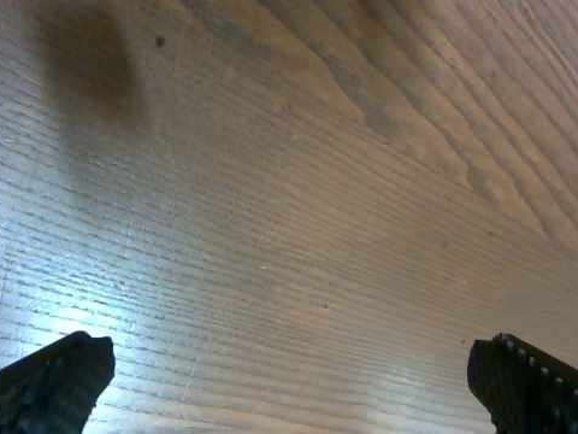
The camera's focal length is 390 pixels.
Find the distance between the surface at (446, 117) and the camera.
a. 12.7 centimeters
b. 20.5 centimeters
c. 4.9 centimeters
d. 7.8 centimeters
b
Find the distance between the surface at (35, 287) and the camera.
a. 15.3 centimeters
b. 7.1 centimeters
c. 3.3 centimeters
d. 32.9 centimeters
a
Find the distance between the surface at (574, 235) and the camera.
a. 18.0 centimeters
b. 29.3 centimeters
b
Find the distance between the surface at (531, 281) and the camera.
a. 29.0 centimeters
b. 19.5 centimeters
a
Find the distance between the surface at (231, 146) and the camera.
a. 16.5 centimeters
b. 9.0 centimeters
a
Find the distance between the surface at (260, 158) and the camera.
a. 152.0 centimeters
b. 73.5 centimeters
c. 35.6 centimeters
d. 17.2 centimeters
d
